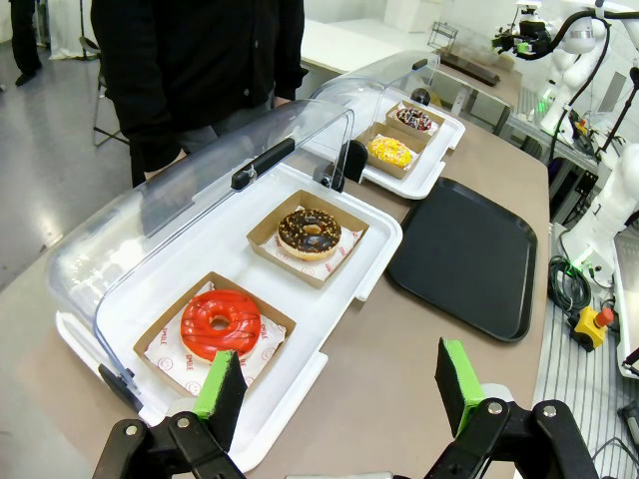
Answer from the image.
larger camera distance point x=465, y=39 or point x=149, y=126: point x=465, y=39
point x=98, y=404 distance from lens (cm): 33.2
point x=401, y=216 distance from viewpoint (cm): 64.4
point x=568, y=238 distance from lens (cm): 88.9
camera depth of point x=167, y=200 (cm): 29.8
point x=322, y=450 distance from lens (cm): 35.4
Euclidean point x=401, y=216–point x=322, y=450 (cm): 43.1
